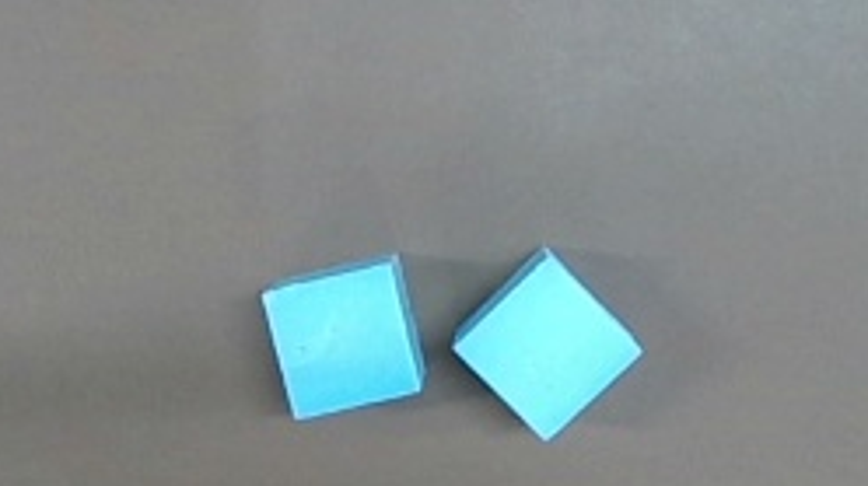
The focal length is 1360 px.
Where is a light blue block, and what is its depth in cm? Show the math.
Position in the image: (544, 340)
Edges: (496, 294), (597, 395)
Apparent size = sqrt((597 - 496)**2 + (395 - 294)**2) = 143 px
Physical size ~ 6.4 cm
Depth = focal length * physical size / apparent size = 1360 * 6.4 / 143 = 60.9 cm
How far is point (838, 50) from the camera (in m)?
0.63
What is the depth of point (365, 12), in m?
0.64
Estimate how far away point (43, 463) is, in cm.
68.5
